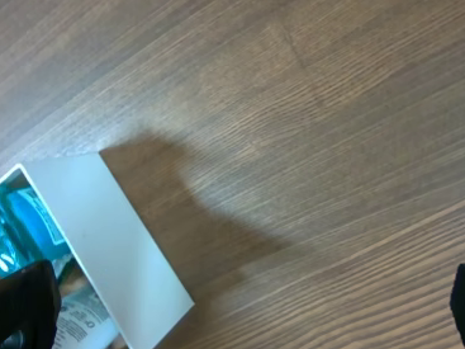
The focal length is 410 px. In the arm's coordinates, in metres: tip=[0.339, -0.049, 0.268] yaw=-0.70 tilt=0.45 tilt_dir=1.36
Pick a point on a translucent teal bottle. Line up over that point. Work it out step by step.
Translucent teal bottle: pixel (6, 235)
Going straight down, the gripper lands at: (338, 160)
Offset right in the picture: about -0.235 m
Offset up in the picture: about -0.052 m
Picture right, in the arm's axes = (cos(yaw), sin(yaw)) = (cos(-0.70), sin(-0.70)) = (0.765, -0.644)
Picture up, in the arm's axes = (-sin(yaw), cos(yaw)) = (0.644, 0.765)
Move = offset right * picture right + offset up * picture up = -0.235 * (0.765, -0.644) + (-0.052) * (0.644, 0.765) = (-0.213, 0.112) m
Target = tip + move = (0.339, -0.049) + (-0.213, 0.112) = (0.126, 0.063) m
Distance to move = sqrt((-0.213)^2 + 0.112^2) = 0.241 m
Lined up before moving (within 0.02 m)? 0.241 >= 0.02, so no
